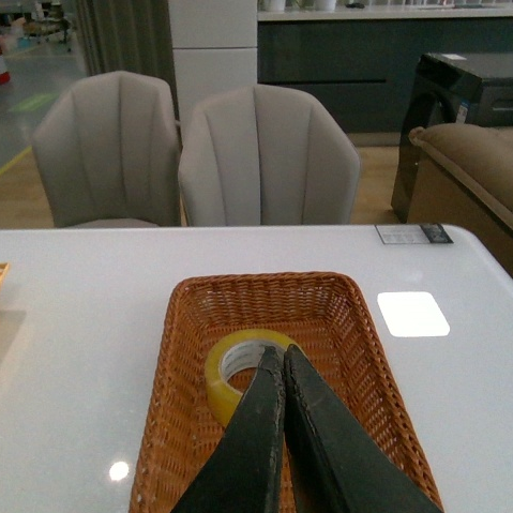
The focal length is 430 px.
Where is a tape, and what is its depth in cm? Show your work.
Pixel: (239, 350)
Edges: (208, 400), (267, 329)
Size in pixels = sqrt((267 - 208)**2 + (400 - 329)**2) = 92 px
Physical size ~ 10.4 cm
Depth = focal length * physical size / size in pixels = 430 * 10.4 / 92 = 48.6 cm
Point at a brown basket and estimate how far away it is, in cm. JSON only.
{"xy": [317, 307], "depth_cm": 58.7}
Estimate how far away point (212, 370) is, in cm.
44.3
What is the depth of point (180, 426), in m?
0.43
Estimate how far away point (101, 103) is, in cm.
135.0
